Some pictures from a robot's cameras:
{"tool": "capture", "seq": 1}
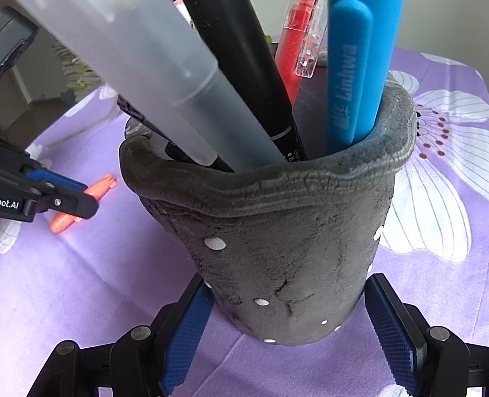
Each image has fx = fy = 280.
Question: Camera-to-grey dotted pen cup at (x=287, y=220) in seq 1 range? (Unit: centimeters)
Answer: 5.1

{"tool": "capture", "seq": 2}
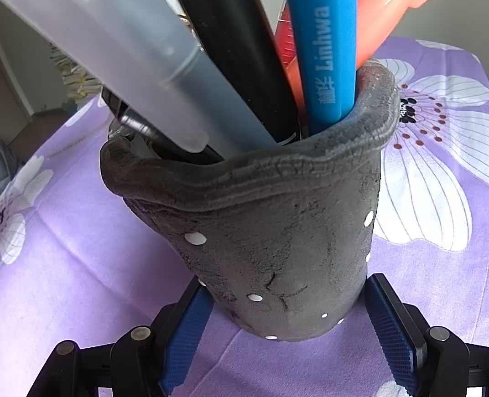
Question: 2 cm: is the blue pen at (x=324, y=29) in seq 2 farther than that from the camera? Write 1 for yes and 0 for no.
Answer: 1

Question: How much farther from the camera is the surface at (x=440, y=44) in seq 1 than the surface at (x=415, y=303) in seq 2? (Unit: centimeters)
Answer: 31.2

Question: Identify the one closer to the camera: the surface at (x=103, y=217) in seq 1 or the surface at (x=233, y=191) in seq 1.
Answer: surface at (x=233, y=191) in seq 1

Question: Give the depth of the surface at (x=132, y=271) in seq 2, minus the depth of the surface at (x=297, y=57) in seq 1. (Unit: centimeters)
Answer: 8.5

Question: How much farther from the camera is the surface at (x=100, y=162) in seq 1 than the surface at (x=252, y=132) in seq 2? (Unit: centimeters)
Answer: 19.0

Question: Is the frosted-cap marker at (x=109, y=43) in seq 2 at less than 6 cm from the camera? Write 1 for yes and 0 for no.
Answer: 1

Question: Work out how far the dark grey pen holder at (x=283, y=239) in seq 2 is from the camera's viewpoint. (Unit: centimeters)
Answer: 5.8

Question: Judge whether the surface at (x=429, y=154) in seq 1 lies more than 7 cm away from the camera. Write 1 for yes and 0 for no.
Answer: 1

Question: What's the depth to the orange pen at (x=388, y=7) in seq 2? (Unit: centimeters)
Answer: 4.5

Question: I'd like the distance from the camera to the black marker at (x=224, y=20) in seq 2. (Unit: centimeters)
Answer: 4.3

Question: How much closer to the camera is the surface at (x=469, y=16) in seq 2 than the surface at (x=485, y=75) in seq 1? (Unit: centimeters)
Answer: 6.0

